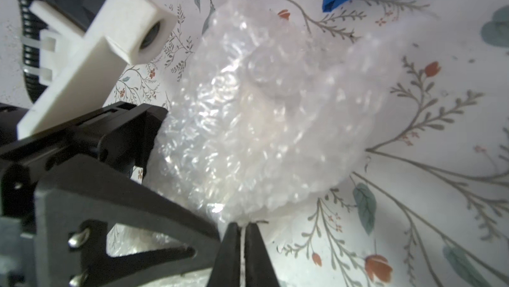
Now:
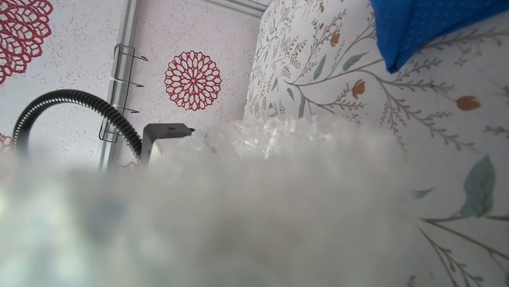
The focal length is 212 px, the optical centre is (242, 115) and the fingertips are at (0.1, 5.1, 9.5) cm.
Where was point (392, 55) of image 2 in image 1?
out of view
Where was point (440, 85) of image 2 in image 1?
[358, 37]
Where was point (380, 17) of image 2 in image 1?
out of view
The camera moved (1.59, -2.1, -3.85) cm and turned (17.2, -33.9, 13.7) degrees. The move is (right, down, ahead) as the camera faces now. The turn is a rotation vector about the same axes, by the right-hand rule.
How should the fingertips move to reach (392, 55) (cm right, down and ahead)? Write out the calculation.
Same point in image 1: out of view, so can't triangulate
Depth by eye ≈ 13.6 cm
Right of the camera ≈ 9.7 cm
Down from the camera ≈ -3.6 cm
From the fingertips = (right, down, depth) - fingertips = (9.7, -3.6, 13.6) - (0.1, 5.1, 9.5) = (9.6, -8.7, 4.1) cm
If I closed now, would that point be between the fingertips? no
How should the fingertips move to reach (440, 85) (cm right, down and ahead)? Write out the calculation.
Same point in image 1: (358, 37)
Lens distortion: small
Corrected for the turn = (358, 37) rotated by (-17.2, 33.9, -13.7) degrees = (565, 15)
Shift in x = 565 - 440 = 125 px
Pixels from centre = 565 - 242 = 323 px
Depth = (focal length * move right - pixels from centre * move ahead) / shift = (212 * 1.59 - 323 * (-3.85)) / 125 = (337.08 - (-1243.55)) / 125 = 1580.63 / 125 = 12.6 cm
Right of the camera ≈ 11.9 cm
Down from the camera ≈ -1.7 cm
From the fingertips = (right, down, depth) - fingertips = (11.9, -1.7, 12.6) - (0.1, 5.1, 9.5) = (11.8, -6.8, 3.1) cm
If I closed now, would that point be between the fingertips? no
